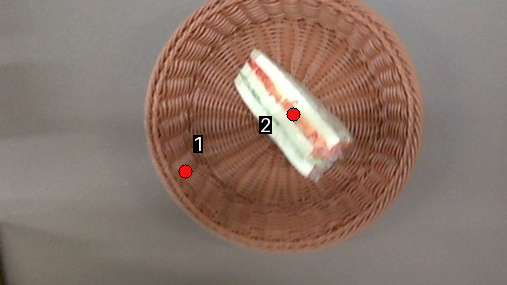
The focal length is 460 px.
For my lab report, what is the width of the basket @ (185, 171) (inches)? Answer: 11.4 inches
